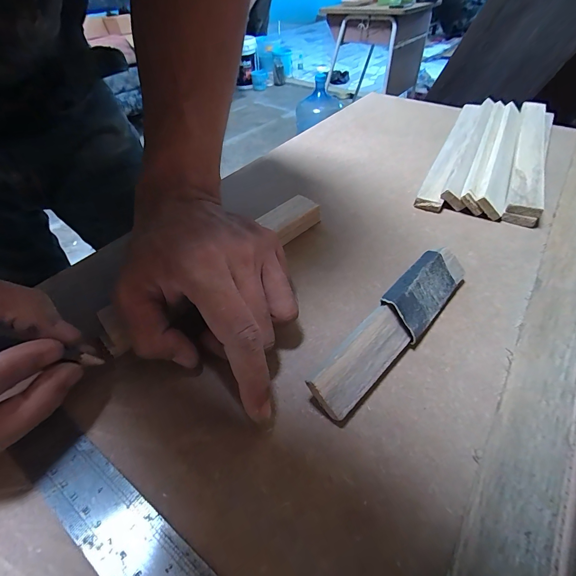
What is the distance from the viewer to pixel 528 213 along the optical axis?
275mm

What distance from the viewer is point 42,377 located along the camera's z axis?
0.156m

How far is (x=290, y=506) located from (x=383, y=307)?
0.120 m

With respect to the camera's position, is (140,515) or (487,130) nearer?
(140,515)

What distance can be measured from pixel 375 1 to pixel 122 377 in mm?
2331

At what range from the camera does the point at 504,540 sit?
0.125 metres

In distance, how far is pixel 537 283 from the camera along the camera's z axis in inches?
9.04

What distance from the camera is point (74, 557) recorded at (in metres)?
0.137

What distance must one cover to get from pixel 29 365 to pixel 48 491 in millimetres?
64

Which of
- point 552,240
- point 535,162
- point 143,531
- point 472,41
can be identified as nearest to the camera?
point 143,531

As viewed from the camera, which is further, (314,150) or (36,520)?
(314,150)

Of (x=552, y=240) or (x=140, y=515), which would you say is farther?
(x=552, y=240)

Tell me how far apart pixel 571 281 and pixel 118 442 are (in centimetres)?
30.5

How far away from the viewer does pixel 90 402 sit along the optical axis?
0.186 metres

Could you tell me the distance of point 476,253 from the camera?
0.260m

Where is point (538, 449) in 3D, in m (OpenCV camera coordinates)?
(0.117, 0.076, 0.146)

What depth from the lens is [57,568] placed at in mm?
135

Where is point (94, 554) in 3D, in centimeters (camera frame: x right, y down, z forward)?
(-8.5, 11.7, 13.7)

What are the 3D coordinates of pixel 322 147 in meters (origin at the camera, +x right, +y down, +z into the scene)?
(0.046, -0.187, 0.413)

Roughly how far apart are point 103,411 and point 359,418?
0.148 m

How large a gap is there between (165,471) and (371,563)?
0.105m

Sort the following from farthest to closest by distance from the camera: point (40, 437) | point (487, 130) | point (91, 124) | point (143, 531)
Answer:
point (91, 124) → point (487, 130) → point (40, 437) → point (143, 531)

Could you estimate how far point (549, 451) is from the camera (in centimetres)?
14.3
